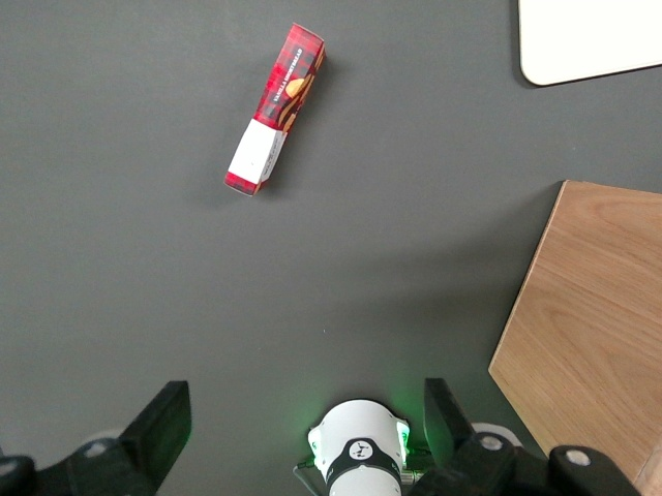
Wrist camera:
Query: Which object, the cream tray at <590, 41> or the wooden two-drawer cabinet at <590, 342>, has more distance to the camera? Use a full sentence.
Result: Of the cream tray at <590, 41> and the wooden two-drawer cabinet at <590, 342>, the more distant from the viewpoint is the cream tray.
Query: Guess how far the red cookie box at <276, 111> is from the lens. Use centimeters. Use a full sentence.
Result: The photo places the red cookie box at <276, 111> at a depth of 49.5 cm.
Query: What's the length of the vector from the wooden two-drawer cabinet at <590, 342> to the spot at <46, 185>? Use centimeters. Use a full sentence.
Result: The direct distance between the wooden two-drawer cabinet at <590, 342> and the spot at <46, 185> works out to 78.4 cm.
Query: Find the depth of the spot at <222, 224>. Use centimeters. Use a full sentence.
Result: The range from the camera to the spot at <222, 224> is 63.0 cm.
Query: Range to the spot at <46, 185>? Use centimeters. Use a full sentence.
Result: The spot at <46, 185> appears at a camera distance of 60.7 cm.
